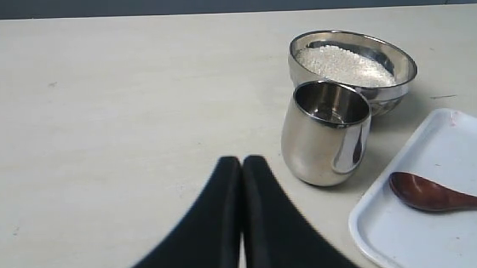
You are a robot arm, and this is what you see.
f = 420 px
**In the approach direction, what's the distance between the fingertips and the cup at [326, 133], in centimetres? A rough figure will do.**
About 16 cm.

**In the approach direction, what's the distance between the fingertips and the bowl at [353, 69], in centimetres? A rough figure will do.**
About 29 cm.

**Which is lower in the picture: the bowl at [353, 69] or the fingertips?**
The fingertips.

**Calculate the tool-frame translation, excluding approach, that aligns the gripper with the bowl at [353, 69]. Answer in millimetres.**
115 mm to the right, 68 mm down.

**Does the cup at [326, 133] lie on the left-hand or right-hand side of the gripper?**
Right.

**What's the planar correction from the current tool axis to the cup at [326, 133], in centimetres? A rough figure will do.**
6 cm to the right, 7 cm down.

